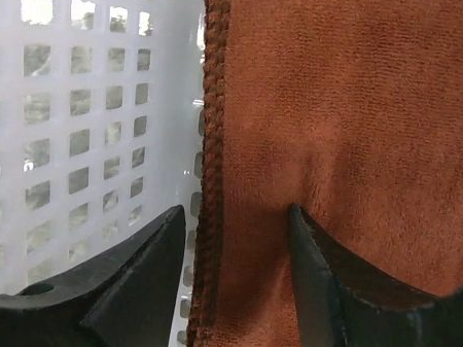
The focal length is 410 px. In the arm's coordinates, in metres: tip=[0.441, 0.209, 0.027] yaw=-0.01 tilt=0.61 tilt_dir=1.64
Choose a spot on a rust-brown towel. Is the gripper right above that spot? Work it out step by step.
Rust-brown towel: at (389, 61)
Spot straight below the gripper: (235, 218)
Offset right in the image ≈ 0.048 m
Offset up in the image ≈ 0.055 m
Image right, in the arm's axes = (cos(yaw), sin(yaw)) = (cos(-0.01), sin(-0.01)) = (1.000, -0.010)
Image up, in the arm's axes = (-sin(yaw), cos(yaw)) = (0.010, 1.000)
Move = offset right · image right + offset up · image up = 0.048 · (1.000, -0.010) + 0.055 · (0.010, 1.000) = (0.049, 0.055) m
Target = tip + move = (0.441, 0.209) + (0.049, 0.055) = (0.490, 0.264) m
Length of the move = √(0.049² + 0.055²) = 0.074 m
Lined up (within 0.02 m)? 0.074 ≥ 0.02, so no
